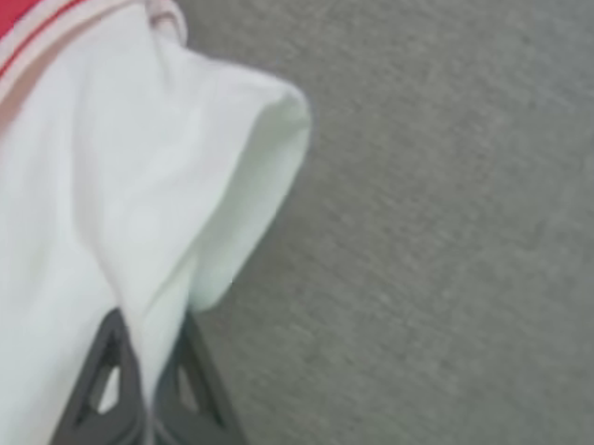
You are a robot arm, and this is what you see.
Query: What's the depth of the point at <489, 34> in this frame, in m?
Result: About 0.206 m
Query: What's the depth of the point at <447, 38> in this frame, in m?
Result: About 0.203 m
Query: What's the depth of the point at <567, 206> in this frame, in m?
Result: About 0.192 m
